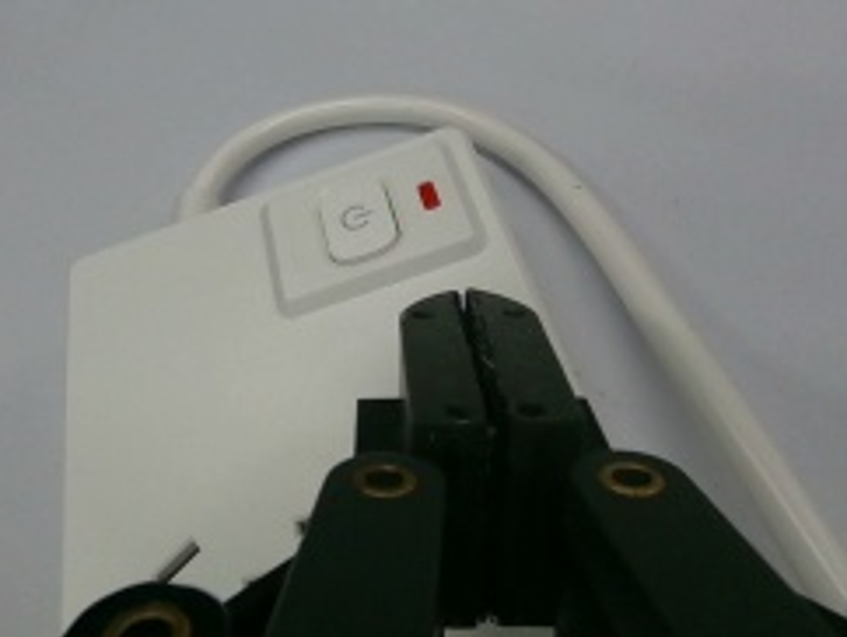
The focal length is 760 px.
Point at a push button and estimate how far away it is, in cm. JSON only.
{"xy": [358, 229], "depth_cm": 13.6}
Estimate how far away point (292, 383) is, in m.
0.125
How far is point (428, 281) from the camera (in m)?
0.129
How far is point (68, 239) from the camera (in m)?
0.194
